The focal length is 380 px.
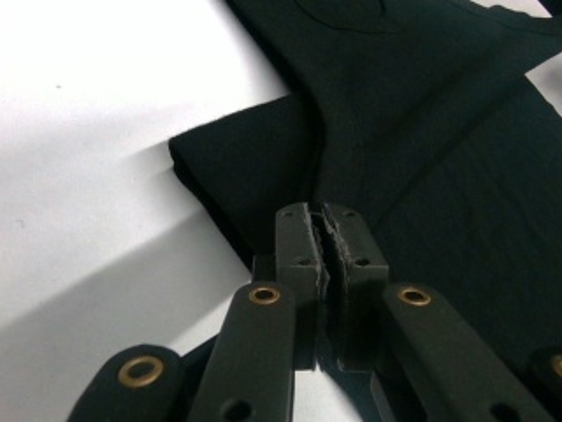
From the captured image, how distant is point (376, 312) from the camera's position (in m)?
0.08

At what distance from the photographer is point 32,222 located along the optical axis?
11.7cm

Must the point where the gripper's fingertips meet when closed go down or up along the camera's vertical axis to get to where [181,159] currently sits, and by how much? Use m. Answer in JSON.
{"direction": "up", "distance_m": 0.027}

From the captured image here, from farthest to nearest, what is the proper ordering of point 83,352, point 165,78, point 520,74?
point 520,74, point 165,78, point 83,352

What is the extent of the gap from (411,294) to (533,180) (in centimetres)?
26.5

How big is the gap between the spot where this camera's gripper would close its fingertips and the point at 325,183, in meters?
0.06

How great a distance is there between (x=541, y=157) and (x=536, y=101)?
73 millimetres

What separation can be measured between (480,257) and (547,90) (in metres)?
0.26

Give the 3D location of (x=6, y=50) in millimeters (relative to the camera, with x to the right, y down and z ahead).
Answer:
(-98, -57, 134)

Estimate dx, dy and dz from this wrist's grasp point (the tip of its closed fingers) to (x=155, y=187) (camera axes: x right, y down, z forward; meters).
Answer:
(-0.056, -0.016, 0.026)

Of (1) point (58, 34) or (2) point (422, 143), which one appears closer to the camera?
(1) point (58, 34)

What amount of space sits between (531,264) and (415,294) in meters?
0.21

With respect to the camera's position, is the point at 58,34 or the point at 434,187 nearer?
the point at 58,34

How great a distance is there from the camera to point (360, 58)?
0.758 feet

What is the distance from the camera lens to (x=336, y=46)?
0.741 ft

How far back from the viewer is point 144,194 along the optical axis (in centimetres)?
13.7

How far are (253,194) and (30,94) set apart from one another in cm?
8.5

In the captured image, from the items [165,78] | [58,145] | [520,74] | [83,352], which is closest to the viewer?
[83,352]

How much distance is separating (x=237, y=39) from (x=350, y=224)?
0.445 feet

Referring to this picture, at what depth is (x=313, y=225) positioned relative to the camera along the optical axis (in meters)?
0.11

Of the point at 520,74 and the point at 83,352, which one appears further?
the point at 520,74

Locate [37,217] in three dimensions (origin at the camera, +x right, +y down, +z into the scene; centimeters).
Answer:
(-7.6, 0.2, 11.8)

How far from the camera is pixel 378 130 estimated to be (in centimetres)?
20.8

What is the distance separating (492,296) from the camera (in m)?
0.21

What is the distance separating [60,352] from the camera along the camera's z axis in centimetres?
10.7

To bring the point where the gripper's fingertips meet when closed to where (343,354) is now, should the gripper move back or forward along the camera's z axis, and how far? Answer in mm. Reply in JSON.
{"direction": "back", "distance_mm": 34}

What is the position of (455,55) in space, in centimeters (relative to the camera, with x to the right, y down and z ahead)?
(13.0, -11.5, 28.1)
